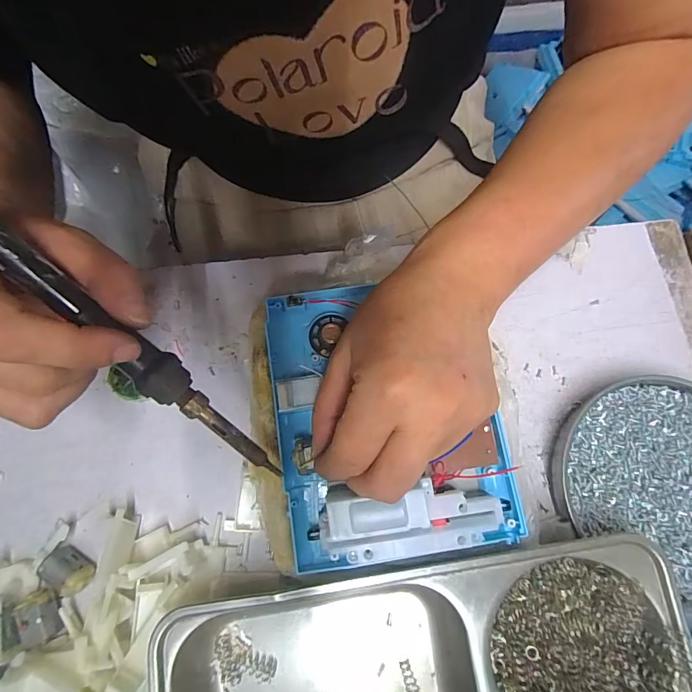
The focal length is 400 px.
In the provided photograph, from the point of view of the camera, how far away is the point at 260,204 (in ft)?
1.23

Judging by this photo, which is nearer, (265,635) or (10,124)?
(265,635)

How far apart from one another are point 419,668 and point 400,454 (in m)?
0.16

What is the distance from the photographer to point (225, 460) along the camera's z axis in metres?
0.27

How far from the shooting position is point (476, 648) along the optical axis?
212mm

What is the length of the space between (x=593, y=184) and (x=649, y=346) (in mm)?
145

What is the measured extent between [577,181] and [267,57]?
174 millimetres

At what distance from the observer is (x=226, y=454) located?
274 mm

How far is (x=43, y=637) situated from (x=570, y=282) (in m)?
0.42

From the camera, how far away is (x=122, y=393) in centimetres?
26.6

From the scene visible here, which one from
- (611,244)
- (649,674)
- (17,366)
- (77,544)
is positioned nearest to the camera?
(17,366)

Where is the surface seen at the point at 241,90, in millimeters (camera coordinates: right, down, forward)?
(-55, -133, 209)

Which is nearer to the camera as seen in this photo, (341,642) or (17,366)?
(17,366)

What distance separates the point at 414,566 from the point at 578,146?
0.25 metres

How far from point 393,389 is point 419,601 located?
160mm

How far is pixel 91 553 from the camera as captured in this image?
253 millimetres

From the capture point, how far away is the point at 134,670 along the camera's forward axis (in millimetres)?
218

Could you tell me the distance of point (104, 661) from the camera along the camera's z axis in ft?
0.72

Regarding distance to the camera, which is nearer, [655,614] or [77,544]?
[655,614]

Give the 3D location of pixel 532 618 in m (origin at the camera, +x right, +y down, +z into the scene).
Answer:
(0.104, 0.152, 0.220)

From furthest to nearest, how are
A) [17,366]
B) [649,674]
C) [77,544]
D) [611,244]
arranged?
[611,244] → [77,544] → [649,674] → [17,366]

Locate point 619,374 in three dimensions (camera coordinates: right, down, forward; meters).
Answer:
(0.198, 0.021, 0.289)

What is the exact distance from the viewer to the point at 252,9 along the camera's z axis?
367 mm
